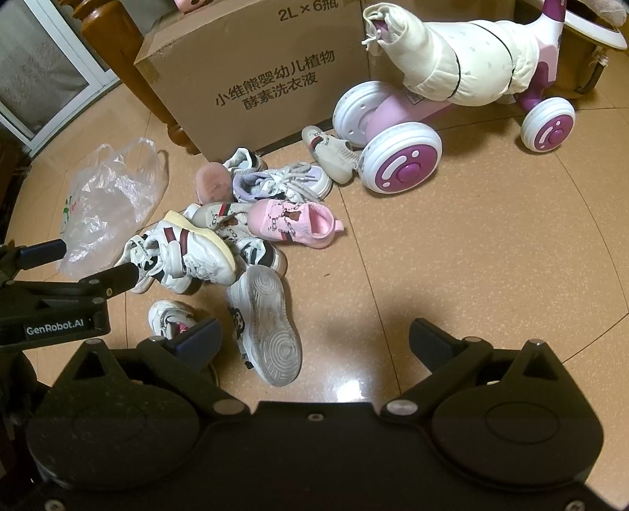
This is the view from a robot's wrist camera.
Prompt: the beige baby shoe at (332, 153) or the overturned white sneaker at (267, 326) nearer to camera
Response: the overturned white sneaker

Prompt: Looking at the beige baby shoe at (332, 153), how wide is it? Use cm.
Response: 5.9 cm

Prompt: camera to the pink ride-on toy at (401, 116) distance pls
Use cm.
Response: 37.9 cm

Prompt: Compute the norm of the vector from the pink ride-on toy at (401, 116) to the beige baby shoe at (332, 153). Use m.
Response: 0.133 m

